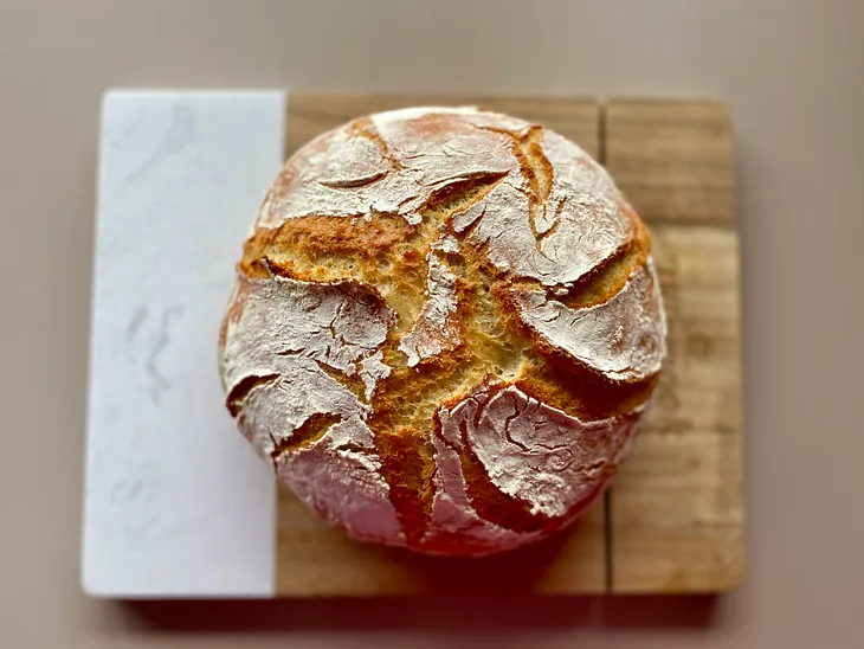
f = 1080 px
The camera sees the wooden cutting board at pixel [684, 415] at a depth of 56.4 cm.
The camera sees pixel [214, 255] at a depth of 56.2 cm.
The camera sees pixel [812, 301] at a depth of 59.3 cm.
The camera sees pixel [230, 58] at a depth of 58.8 cm.
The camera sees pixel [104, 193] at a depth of 56.3 cm.
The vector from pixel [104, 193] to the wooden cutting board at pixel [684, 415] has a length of 32.3 cm.
